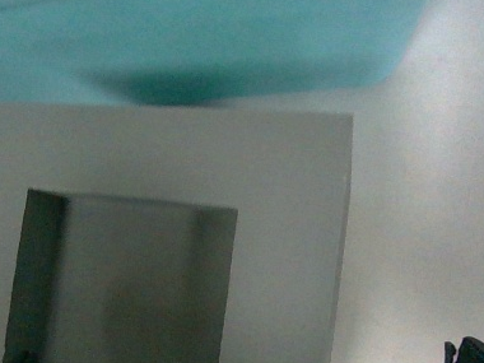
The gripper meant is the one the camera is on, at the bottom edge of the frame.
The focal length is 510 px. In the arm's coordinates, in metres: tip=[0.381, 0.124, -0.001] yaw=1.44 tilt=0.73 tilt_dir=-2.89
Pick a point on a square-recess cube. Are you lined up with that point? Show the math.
Square-recess cube: pixel (284, 250)
Spot straight below the gripper: (227, 354)
Gap right in the picture ≈ 0.011 m
Gap up in the picture ≈ 0.022 m
Picture right, in the arm's axes = (cos(yaw), sin(yaw)) = (cos(1.44), sin(1.44)) = (0.130, 0.991)
Picture up, in the arm's axes = (-sin(yaw), cos(yaw)) = (-0.991, 0.130)
Move = gap right * picture right + gap up * picture up = 0.011 * (0.130, 0.991) + 0.022 * (-0.991, 0.130) = (-0.020, 0.014) m
Target = tip + move = (0.381, 0.124) + (-0.020, 0.014) = (0.361, 0.138) m
Length of the move = sqrt((-0.020)^2 + 0.014^2) = 0.024 m
Lined up (within 0.02 m)? 0.024 >= 0.02, so no
